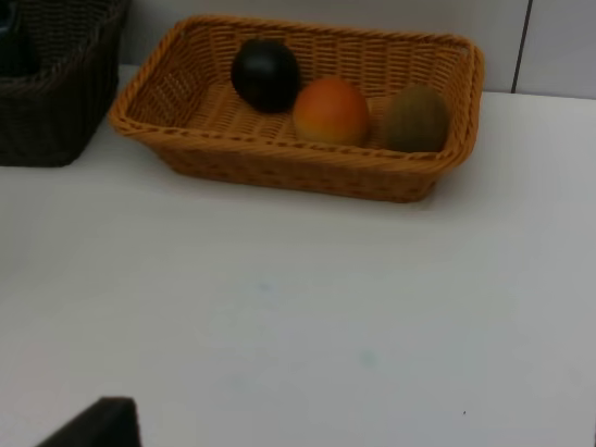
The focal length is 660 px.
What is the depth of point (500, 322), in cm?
46.7
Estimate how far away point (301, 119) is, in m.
0.557
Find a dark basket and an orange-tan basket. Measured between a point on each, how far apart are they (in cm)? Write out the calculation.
Dark basket: pixel (54, 108), depth ≈ 54.2 cm
Orange-tan basket: pixel (179, 107), depth ≈ 61.8 cm
Difference in the image plane ≈ 8.3 cm
Depth difference = 61.8 - 54.2 = 7.6 cm
Distance = sqrt(difference in the image plane^2 + depth difference^2) = sqrt(8.3^2 + 7.6^2) = 11.3 cm
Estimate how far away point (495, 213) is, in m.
0.543
